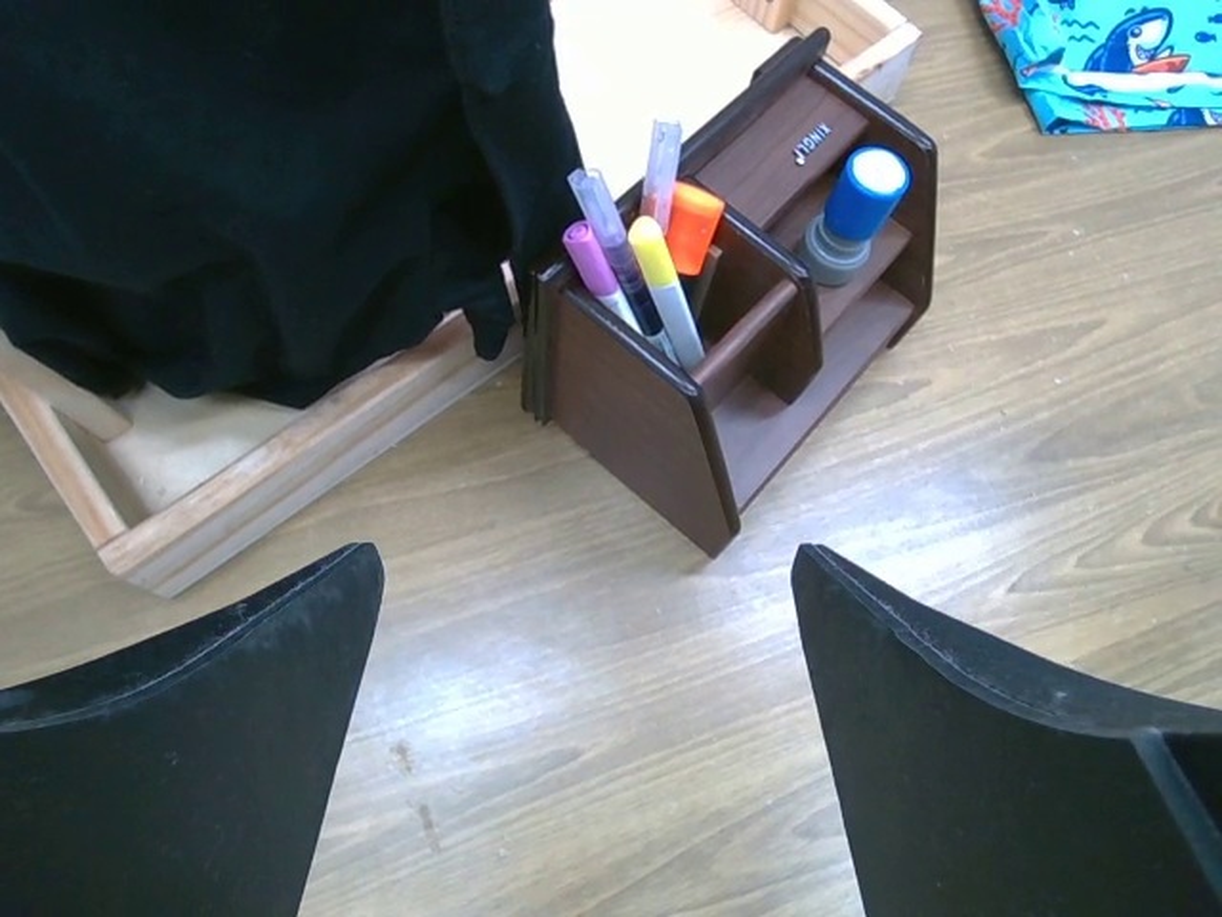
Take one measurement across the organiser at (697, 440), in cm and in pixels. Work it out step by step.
Real size ≈ 22.4 cm
Edges: (592, 456), (887, 107)
Size in the image = √((887 - 592)² + (456 - 107)²) = 457 px
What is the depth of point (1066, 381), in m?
0.461
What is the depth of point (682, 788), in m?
0.362
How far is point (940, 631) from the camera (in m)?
0.098
